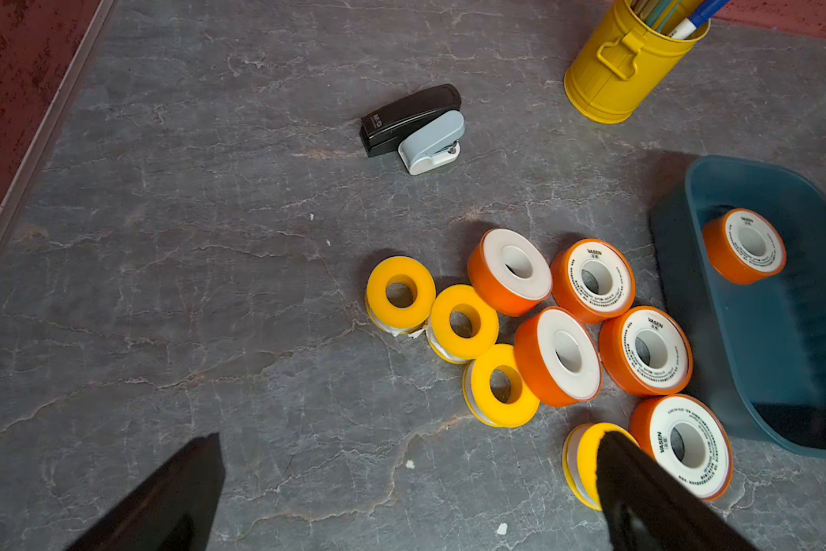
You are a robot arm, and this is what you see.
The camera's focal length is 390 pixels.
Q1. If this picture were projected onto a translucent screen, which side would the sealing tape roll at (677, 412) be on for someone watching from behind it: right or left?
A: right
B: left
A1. B

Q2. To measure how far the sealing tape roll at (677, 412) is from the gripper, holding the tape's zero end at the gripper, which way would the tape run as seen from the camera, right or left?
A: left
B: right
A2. B

